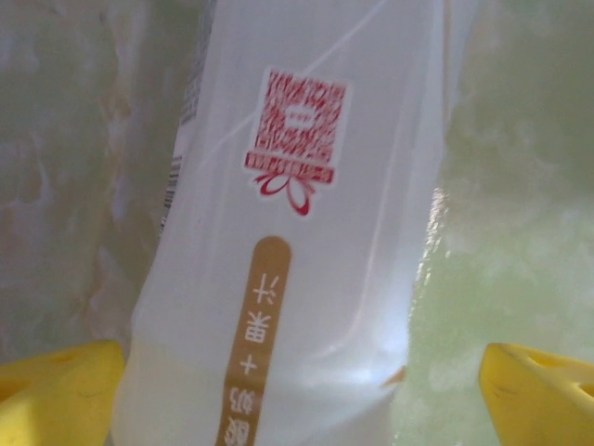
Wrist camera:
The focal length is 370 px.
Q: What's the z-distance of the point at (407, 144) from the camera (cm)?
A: The point at (407, 144) sits about 7.0 centimetres away.
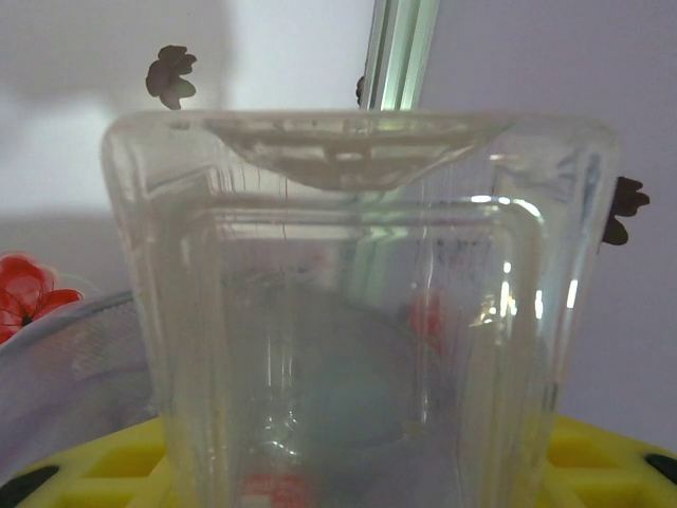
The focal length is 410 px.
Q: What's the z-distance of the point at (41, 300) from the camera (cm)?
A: The point at (41, 300) sits about 31.7 centimetres away.
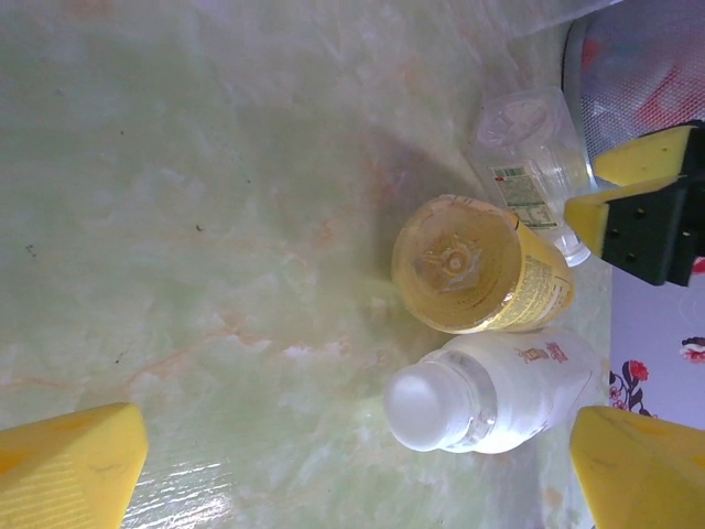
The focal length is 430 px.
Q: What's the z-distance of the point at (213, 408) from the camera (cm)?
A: The point at (213, 408) sits about 16.7 centimetres away.
